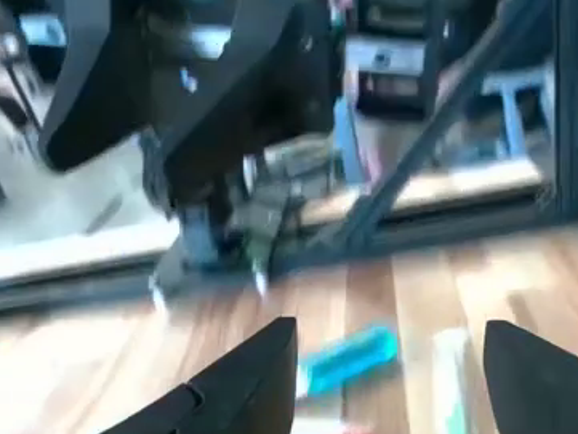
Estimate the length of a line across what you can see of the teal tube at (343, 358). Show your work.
Actual size ≈ 3.0 cm
Endpoints: (335, 342), (354, 380)
Apparent size = √((354 − 335)² + (380 − 342)²) = 42 px
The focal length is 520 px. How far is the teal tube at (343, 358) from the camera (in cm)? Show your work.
Distance = focal length × actual size ÷ apparent size = 520 × 3.0 ÷ 42 = 37.1 cm
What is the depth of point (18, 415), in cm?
40.9
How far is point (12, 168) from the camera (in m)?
3.866
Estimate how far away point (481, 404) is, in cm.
32.5
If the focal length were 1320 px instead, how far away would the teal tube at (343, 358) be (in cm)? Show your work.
Distance = focal length × actual size ÷ apparent size = 1320 × 3.0 ÷ 42 = 94.3 cm
